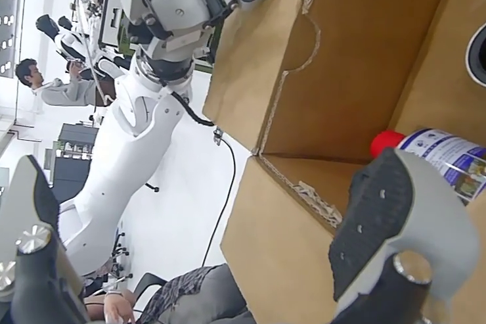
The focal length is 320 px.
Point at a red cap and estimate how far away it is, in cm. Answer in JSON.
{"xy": [387, 135], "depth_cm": 29.4}
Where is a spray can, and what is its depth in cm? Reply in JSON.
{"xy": [460, 160], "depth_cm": 22.0}
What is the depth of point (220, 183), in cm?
217.7
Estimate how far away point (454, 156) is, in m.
0.224
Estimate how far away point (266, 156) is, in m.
0.315
